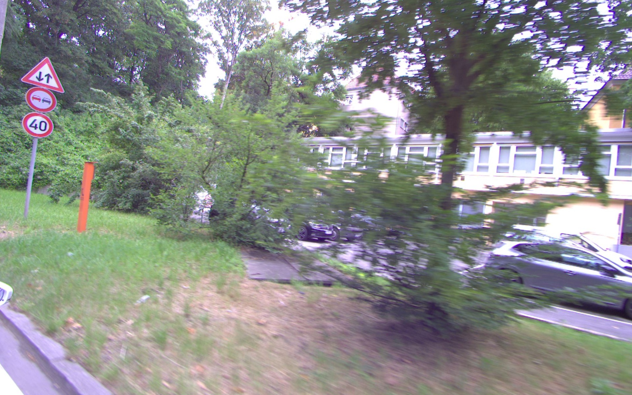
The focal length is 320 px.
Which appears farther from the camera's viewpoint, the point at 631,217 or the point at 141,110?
the point at 631,217

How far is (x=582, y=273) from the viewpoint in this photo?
758 cm

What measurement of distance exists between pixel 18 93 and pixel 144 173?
20.3 metres

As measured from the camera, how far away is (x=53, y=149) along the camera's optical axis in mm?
21475

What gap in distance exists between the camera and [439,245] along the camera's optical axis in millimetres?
2657

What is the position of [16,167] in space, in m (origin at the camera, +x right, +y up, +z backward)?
(-17.76, 2.21, -19.18)

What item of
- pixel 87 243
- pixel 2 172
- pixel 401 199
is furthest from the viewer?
pixel 2 172

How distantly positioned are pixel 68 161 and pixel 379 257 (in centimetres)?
2417

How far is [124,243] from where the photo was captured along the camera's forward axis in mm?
6169

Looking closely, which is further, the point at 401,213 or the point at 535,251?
the point at 535,251

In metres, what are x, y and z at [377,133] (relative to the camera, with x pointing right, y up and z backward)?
(0.41, 0.48, -2.20)

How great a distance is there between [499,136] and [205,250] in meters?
5.83

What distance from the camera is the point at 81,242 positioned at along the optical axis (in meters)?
5.66

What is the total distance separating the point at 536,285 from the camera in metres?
8.06

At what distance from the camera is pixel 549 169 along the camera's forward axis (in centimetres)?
2116

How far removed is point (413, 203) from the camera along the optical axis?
9.45 ft

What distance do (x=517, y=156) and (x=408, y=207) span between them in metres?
23.7

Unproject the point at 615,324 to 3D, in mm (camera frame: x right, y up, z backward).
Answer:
(6025, -2300, -6564)

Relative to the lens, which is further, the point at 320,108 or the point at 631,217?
the point at 631,217

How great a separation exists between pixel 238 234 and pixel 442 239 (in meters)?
7.04

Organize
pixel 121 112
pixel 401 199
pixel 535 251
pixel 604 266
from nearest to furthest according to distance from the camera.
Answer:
pixel 401 199
pixel 535 251
pixel 604 266
pixel 121 112

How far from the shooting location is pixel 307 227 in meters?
2.44

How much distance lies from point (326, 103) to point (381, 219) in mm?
1162
